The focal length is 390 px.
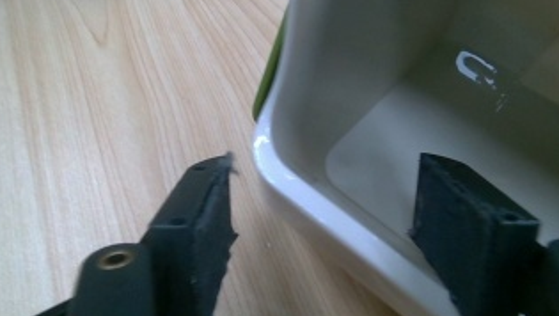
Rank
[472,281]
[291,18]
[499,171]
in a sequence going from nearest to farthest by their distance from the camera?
1. [472,281]
2. [291,18]
3. [499,171]

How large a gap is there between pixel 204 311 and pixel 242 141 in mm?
112

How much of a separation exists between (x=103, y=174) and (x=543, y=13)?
0.672 feet

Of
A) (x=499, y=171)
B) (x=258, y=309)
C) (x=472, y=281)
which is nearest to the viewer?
(x=472, y=281)

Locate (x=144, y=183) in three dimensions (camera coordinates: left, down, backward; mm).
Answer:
(58, 11, -167)

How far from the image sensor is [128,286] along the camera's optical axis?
0.058 metres

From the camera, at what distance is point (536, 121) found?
186 mm

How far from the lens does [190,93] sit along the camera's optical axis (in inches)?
7.62

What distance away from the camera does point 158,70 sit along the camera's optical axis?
201mm

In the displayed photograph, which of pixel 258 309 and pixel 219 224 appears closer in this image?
pixel 219 224

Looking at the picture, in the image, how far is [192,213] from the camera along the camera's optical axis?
0.238 ft

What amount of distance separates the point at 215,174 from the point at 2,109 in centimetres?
15.2

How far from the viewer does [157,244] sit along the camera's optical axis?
0.069 meters

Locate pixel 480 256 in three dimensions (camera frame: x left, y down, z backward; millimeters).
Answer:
(-38, 18, -71)

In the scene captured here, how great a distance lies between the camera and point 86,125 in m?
0.181

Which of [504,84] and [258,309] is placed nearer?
[258,309]

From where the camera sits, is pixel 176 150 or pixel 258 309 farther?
pixel 176 150

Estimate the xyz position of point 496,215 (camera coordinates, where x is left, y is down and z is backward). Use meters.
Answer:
(-0.039, 0.011, -0.069)

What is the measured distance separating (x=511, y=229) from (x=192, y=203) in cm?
5.9

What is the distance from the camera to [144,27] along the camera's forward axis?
21.9 cm

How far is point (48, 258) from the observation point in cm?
15.0

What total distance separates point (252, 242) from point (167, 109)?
79mm

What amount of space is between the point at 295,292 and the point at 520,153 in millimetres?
124
